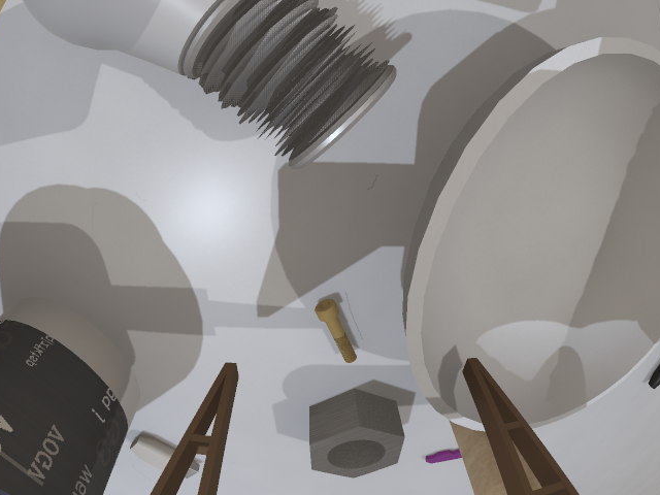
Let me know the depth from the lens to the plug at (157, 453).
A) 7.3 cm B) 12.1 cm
B) 12.1 cm

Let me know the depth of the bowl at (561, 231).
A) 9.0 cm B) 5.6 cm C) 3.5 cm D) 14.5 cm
A) 9.0 cm

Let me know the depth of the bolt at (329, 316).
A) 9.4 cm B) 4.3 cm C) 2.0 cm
A) 9.4 cm

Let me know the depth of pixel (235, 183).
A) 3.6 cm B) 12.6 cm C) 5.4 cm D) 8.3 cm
D) 8.3 cm

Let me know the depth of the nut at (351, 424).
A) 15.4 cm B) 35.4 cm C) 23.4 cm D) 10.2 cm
D) 10.2 cm

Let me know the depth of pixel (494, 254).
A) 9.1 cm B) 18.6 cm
A) 9.1 cm

